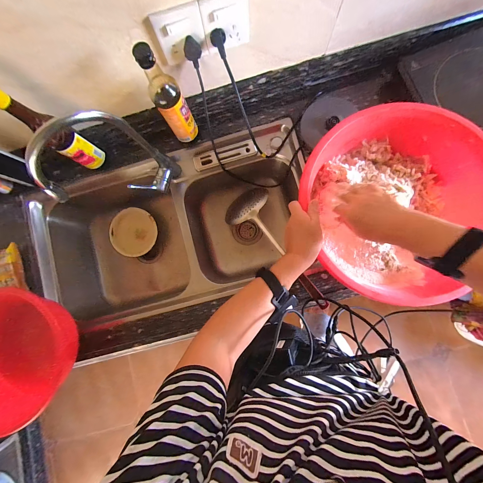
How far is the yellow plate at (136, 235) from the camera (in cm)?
75.3
